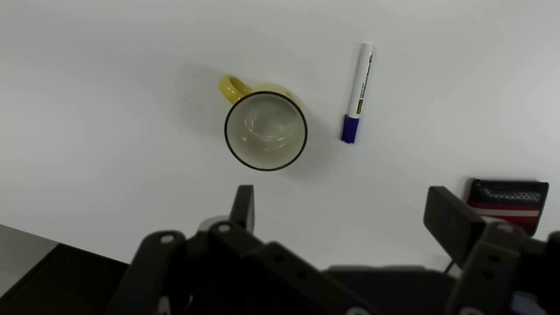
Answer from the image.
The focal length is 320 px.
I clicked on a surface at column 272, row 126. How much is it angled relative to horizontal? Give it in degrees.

2

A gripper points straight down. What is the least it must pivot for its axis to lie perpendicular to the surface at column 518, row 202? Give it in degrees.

15

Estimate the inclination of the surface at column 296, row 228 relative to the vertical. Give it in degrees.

90

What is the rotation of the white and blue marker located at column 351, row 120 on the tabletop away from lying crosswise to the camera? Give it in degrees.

83

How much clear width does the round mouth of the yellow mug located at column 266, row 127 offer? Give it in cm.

9.0

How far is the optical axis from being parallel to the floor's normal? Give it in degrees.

23

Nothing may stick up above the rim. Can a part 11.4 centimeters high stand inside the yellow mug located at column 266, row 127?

Nope.

